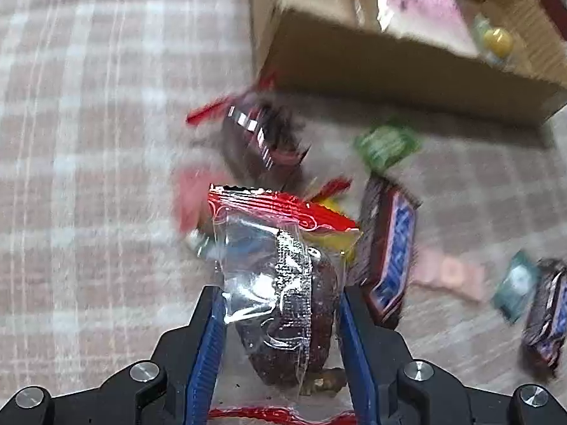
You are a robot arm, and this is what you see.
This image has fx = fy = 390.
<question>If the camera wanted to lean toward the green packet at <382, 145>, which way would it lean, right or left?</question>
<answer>right</answer>
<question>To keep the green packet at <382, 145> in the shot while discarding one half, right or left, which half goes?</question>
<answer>left</answer>
